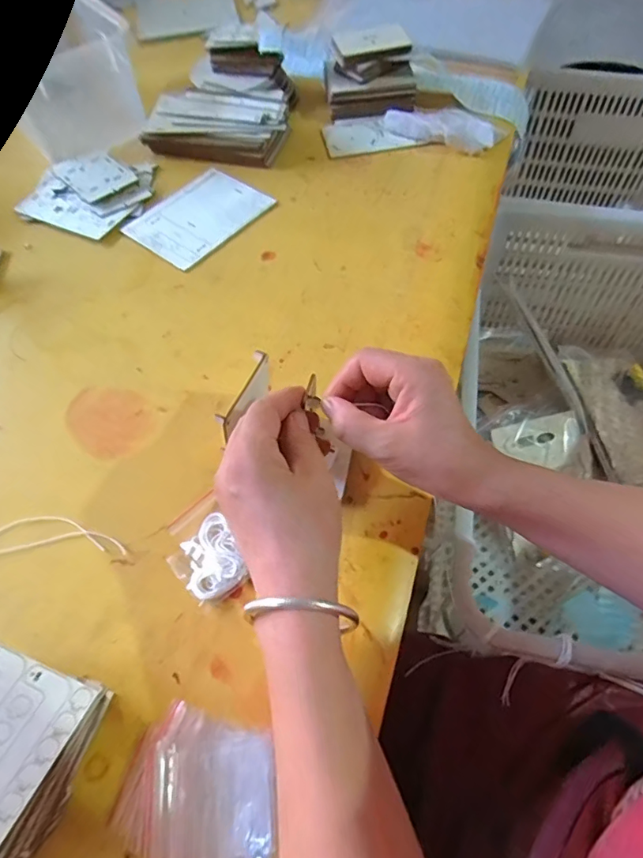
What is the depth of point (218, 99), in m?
0.659
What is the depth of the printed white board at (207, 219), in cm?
62.2
